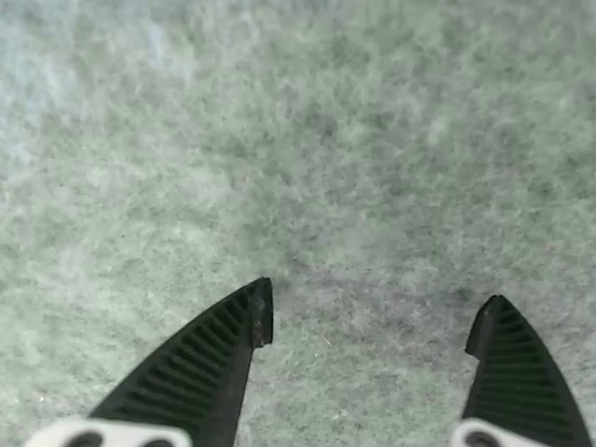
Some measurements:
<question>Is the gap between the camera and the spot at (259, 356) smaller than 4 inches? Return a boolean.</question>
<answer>False</answer>
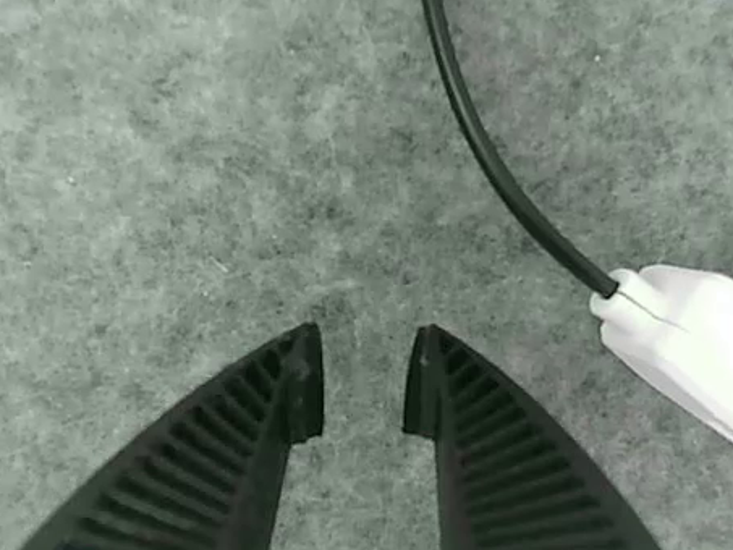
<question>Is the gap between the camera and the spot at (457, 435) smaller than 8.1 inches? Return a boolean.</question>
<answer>True</answer>
